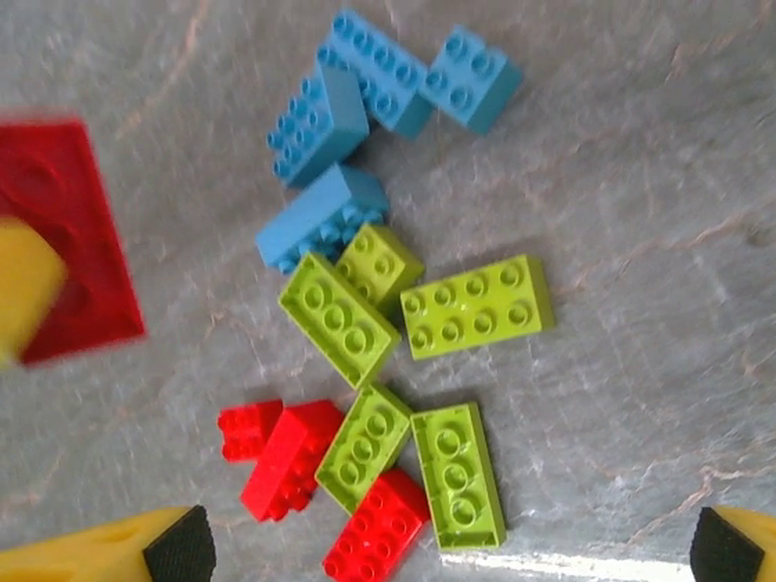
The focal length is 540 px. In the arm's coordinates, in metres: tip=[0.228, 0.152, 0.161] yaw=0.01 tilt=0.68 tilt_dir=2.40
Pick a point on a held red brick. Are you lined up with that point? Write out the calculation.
Held red brick: pixel (71, 239)
Spot straight below the gripper: (635, 412)
Gap right in the image ≈ -0.115 m
Gap up in the image ≈ 0.060 m
Image right, in the arm's axes = (cos(yaw), sin(yaw)) = (cos(0.01), sin(0.01)) = (1.000, 0.010)
Image up, in the arm's axes = (-sin(yaw), cos(yaw)) = (-0.010, 1.000)
Move = gap right × image right + gap up × image up = -0.115 × (1.000, 0.010) + 0.060 × (-0.010, 1.000) = (-0.116, 0.059) m
Goal = tip + move = (0.228, 0.152) + (-0.116, 0.059) = (0.112, 0.211) m
Distance to move = √((-0.116)² + 0.059²) = 0.130 m
Lined up (within 0.02 m)? 0.130 ≥ 0.02, so no
